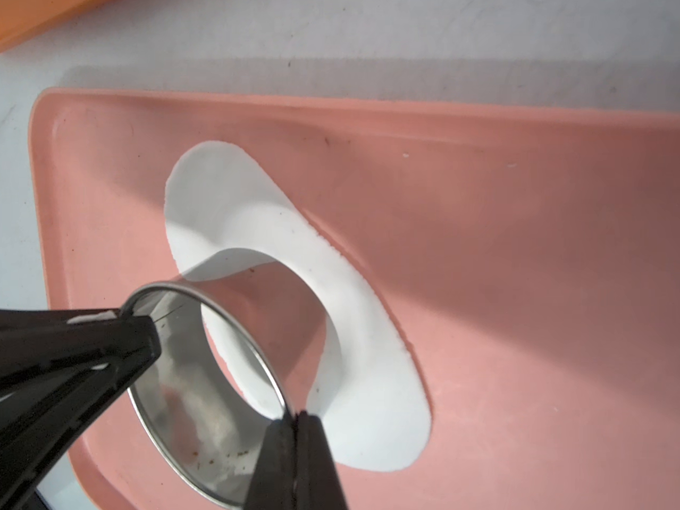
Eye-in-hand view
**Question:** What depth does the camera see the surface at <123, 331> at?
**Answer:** Around 10 centimeters.

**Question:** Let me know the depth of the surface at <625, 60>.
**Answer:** Around 9 centimeters.

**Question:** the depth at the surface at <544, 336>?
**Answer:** Around 11 centimeters.

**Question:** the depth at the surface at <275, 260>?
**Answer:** Around 15 centimeters.

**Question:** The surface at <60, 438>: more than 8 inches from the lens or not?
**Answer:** No.

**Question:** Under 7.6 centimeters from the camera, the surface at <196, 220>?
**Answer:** No.

